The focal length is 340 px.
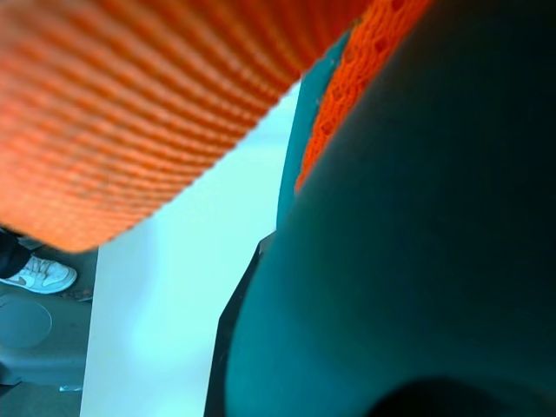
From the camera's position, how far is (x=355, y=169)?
0.07m

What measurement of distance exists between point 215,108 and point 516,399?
6.6 centimetres

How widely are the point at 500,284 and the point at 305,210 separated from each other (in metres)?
0.04

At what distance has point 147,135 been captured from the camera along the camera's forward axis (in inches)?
2.37

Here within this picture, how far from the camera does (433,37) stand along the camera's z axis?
6.1 centimetres

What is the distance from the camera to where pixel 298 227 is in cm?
7.3

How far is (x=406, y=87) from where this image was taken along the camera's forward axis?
0.205 ft

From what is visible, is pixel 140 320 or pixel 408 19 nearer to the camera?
pixel 408 19

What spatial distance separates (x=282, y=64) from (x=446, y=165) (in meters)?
0.03

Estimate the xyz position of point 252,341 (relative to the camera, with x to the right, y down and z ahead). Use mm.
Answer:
(-5, 29, 73)

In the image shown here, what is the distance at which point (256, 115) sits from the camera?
0.07m

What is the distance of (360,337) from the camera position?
0.06m

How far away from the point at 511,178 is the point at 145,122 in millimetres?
59

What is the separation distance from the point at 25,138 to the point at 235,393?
6.3 cm

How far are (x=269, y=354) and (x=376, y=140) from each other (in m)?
0.05

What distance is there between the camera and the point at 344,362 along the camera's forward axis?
61mm

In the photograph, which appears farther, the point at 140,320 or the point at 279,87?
the point at 140,320

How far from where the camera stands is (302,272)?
0.07 m

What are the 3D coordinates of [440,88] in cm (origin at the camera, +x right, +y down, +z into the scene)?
(2.9, -2.1, 5.9)

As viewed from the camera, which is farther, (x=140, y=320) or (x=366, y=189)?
(x=140, y=320)

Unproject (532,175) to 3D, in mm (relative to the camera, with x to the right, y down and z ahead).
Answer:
(38, -5, 50)
